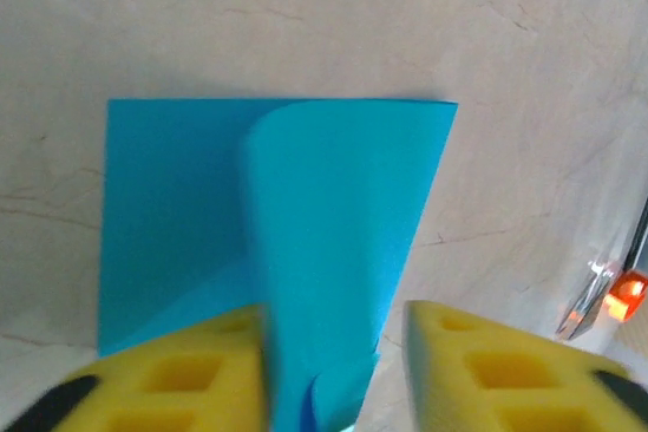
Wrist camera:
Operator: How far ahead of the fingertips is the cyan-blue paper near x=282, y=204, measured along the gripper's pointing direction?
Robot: 0.8 in
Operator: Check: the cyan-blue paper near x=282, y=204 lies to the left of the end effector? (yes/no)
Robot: Yes
